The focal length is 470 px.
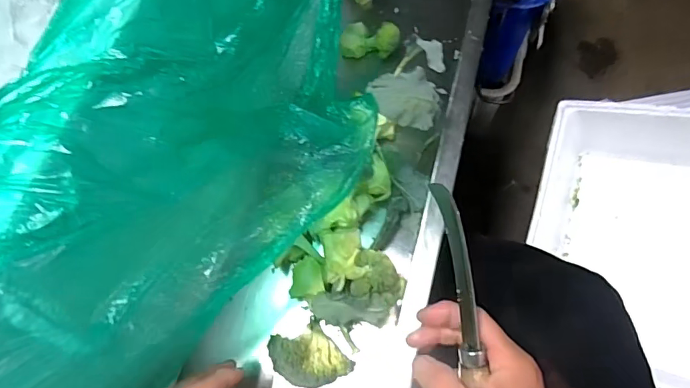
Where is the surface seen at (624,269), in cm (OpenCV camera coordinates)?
(68.8, 18.7, 109.1)

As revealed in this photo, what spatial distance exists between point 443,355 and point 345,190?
14.7 centimetres

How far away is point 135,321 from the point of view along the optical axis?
30.4 cm

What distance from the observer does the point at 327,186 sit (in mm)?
371

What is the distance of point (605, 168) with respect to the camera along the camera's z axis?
1.161 m

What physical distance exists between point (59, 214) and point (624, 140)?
1.234 meters

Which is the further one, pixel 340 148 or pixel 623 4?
pixel 623 4

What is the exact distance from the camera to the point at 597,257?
112.1cm

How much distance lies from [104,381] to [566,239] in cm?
111.3

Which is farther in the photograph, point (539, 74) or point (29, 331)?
point (539, 74)

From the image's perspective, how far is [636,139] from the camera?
1.106 m

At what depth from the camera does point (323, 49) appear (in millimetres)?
416

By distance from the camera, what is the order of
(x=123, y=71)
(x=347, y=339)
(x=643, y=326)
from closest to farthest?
(x=123, y=71), (x=347, y=339), (x=643, y=326)

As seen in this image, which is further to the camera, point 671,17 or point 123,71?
point 671,17

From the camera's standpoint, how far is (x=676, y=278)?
1.035 metres

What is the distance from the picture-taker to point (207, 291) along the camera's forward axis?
0.332 meters

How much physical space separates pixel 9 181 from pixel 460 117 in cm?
37.7

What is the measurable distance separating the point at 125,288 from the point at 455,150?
320 millimetres

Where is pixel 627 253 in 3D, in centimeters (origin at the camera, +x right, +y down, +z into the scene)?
(70.0, 14.8, 109.9)

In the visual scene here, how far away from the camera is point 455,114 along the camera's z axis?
1.587ft

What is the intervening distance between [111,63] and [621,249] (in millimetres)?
1189

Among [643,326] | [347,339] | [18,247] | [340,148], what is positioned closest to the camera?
[18,247]

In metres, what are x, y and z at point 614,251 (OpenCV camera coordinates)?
(0.673, 0.144, 1.109)
